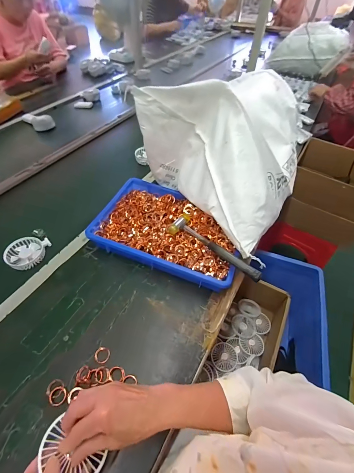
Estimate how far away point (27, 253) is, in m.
0.586
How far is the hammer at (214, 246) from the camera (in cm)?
53.1
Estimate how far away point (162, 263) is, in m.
0.578
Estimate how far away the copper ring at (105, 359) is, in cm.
44.9
